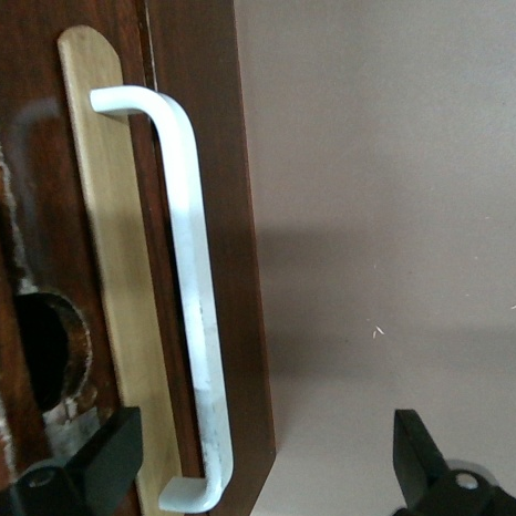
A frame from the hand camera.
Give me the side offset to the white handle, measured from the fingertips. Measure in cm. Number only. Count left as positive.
+3.4
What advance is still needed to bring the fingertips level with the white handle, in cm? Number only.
0.9
